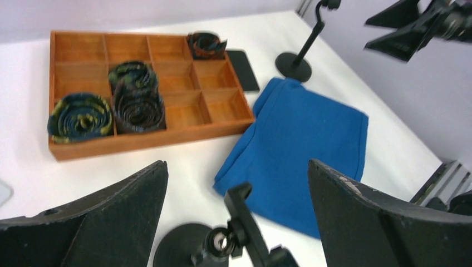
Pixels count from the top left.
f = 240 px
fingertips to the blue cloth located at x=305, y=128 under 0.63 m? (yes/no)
yes
